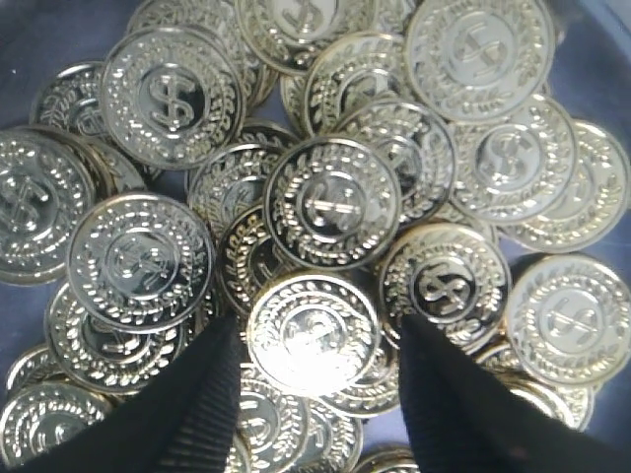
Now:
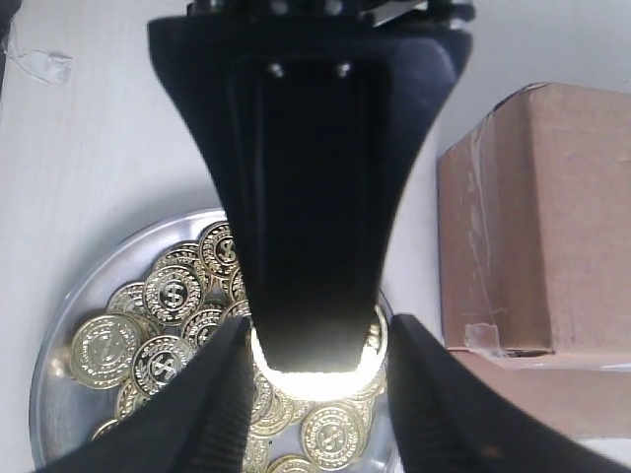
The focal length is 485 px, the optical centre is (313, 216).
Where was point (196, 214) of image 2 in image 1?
out of view
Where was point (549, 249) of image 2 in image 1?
out of view
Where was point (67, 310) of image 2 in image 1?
out of view
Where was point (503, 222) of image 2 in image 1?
out of view
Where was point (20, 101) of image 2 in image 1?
out of view
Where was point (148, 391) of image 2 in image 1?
[107, 306]
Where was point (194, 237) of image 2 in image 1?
out of view
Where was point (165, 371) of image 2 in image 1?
[144, 270]
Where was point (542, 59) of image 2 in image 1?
out of view
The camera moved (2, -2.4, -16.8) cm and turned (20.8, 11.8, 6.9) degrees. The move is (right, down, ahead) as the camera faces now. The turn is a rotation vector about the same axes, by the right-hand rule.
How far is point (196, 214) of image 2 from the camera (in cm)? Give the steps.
Match in image 1: out of view, so can't triangulate
Depth ≈ 28.8 cm
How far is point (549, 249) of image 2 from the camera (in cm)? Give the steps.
Match in image 1: out of view, so can't triangulate
Depth ≈ 23.2 cm
